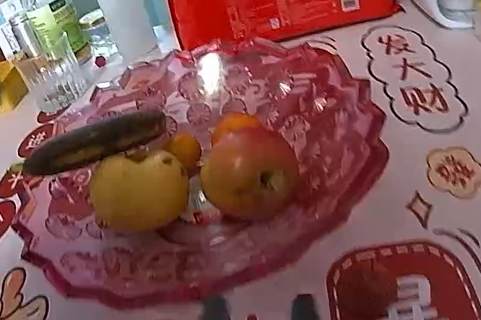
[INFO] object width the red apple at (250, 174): 2.5 inches.
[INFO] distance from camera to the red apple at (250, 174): 10.8 inches.
